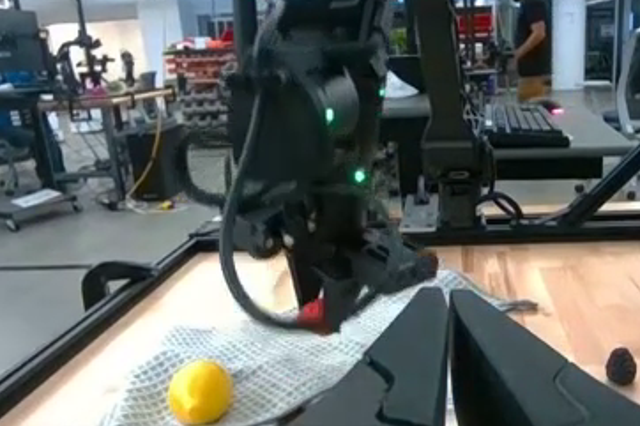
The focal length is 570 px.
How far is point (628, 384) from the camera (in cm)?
44.8
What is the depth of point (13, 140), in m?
3.921
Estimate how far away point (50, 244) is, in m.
3.343
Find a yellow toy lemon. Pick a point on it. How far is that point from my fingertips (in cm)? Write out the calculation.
Where the fingertips would meet: pixel (447, 312), depth ≈ 11.0 cm
Yellow toy lemon: pixel (202, 380), depth ≈ 40.5 cm
Ahead = object depth - fingertip depth = 40.5 - 11.0 = 29.5 cm
Right of the fingertips ≈ -14.6 cm
Down from the fingertips ≈ 10.1 cm
Straight-line distance = √(ahead² + right² + down²) = √(29.5² + (-14.6)² + 10.1²) = 34.4 cm
